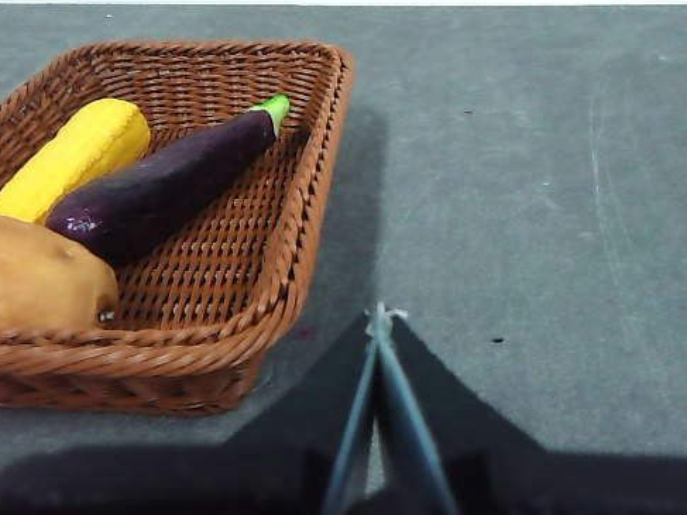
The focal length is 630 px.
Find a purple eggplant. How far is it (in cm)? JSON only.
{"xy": [122, 213], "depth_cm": 29.4}
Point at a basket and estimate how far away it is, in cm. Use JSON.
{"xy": [219, 291], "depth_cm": 30.6}
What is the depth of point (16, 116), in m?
0.357
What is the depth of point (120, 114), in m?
0.367
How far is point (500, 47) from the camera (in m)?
0.608
